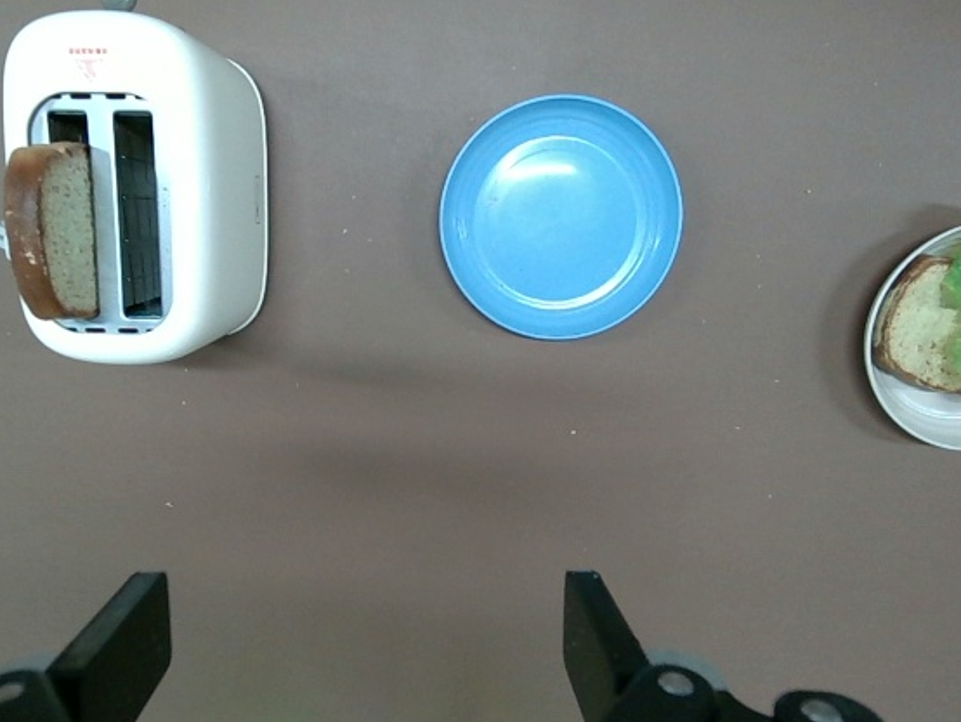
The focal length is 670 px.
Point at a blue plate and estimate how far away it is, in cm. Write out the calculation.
Location: (562, 203)
Endpoints: (473, 304), (648, 129)
Apparent span = √((648 - 473)² + (304 - 129)²) = 247 px
Physical span ≈ 19.6 cm
Depth = focal length · physical span / apparent span = 670 · 19.6 / 247 = 53.2 cm
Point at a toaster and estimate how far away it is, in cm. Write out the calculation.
Location: (165, 111)
Endpoints: (132, 12), (140, 362)
Apparent span = √((140 - 132)² + (362 - 12)²) = 350 px
Physical span ≈ 21.6 cm
Depth = focal length · physical span / apparent span = 670 · 21.6 / 350 = 41.3 cm
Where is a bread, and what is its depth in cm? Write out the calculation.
Location: (49, 184)
Endpoints: (46, 147), (55, 318)
Apparent span = √((55 - 46)² + (318 - 147)²) = 171 px
Physical span ≈ 9.7 cm
Depth = focal length · physical span / apparent span = 670 · 9.7 / 171 = 38.0 cm
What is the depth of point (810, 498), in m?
0.608
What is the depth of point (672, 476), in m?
0.608
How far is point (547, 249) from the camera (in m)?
0.567
